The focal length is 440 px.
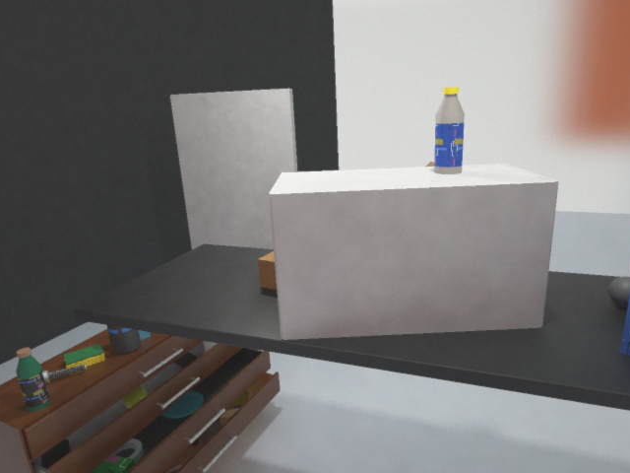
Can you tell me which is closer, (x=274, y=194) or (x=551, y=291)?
(x=274, y=194)

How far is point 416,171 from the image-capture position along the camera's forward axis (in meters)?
0.944

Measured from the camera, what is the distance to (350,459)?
1623 mm

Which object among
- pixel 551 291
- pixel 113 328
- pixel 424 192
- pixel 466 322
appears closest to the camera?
pixel 424 192

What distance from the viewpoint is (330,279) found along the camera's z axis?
0.826 m

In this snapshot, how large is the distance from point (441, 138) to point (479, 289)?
31.3cm

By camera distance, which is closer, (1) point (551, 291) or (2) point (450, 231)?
(2) point (450, 231)

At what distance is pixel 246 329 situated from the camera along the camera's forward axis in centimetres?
91.5

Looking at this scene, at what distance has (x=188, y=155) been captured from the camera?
7.375 feet

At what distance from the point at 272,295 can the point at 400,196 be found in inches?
17.66

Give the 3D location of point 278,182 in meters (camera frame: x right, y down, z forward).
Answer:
(-0.074, -0.109, 0.890)

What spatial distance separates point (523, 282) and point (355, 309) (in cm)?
32.6

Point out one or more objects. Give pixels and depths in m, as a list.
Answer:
- bottle (449,134): 0.869 m

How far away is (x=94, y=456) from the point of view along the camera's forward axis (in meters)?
1.259

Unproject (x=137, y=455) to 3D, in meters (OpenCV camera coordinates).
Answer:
(-0.559, 0.692, 1.407)

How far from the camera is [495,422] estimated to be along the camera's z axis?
175.1 cm

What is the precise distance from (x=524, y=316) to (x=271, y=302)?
0.552 meters

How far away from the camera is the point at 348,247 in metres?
0.806
